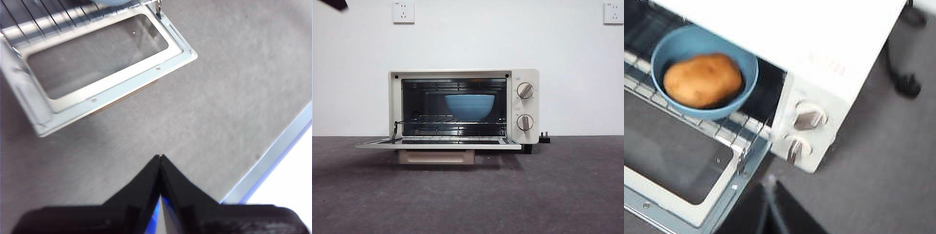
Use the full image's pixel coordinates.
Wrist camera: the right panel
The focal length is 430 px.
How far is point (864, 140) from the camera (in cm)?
62.5
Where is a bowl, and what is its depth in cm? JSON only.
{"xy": [665, 63], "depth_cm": 50.5}
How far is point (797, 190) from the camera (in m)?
0.572
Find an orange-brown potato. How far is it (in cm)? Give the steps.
Location: (702, 80)
Opposite edges: (668, 95), (739, 68)
Size in the image = √((739 − 668)² + (95 − 68)²) = 76 px
Real size ≈ 8.5 cm
Distance = focal length × real size / size in the image = 430 × 8.5 / 76 = 48.1 cm
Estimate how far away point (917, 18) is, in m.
0.763
